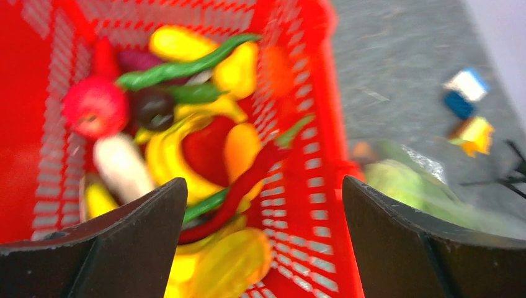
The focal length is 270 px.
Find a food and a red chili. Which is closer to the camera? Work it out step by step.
Food: pixel (95, 112), depth ~ 32.5 cm
Red chili: pixel (275, 151), depth ~ 29.1 cm
Comparison: 29.1 < 32.5
Closer to the camera: red chili
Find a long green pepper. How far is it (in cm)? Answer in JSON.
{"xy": [136, 80], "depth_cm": 37.8}
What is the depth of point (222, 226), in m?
0.35
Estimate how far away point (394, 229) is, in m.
0.09
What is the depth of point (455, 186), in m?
0.54
